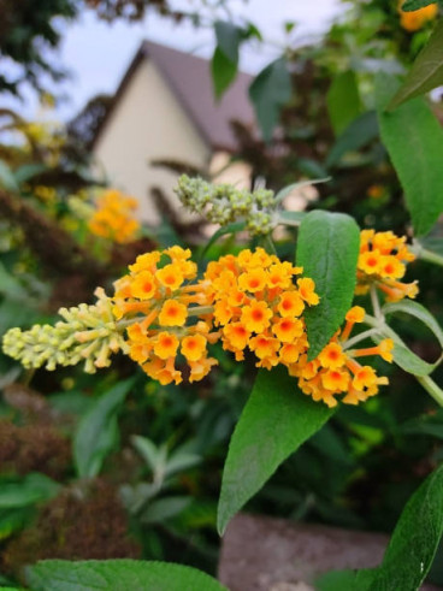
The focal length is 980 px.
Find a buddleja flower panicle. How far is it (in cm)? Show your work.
Location: (166, 315)
Edges: (153, 252), (181, 380)
Span in the image = √((181 − 153)² + (380 − 252)²) = 131 px
Physical span ≈ 4.9 cm
Distance from the camera = focal length × physical span / span in the image = 980 × 4.9 / 131 = 36.7 cm
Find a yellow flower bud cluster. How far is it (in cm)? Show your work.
Location: (229, 204)
Edges: (176, 189), (276, 217)
Span in the image = √((276 − 176)² + (217 − 189)²) = 104 px
Physical span ≈ 4.0 cm
Distance from the camera = focal length × physical span / span in the image = 980 × 4.0 / 104 = 37.7 cm
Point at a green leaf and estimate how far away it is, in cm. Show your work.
Location: (266, 437)
Edges: (218, 530), (296, 384)
Span in the image = √((296 − 218)² + (530 − 384)²) = 166 px
Physical span ≈ 6.2 cm
Distance from the camera = focal length × physical span / span in the image = 980 × 6.2 / 166 = 36.6 cm
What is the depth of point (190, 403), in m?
0.459
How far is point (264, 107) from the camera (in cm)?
45.4
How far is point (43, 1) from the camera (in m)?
0.515
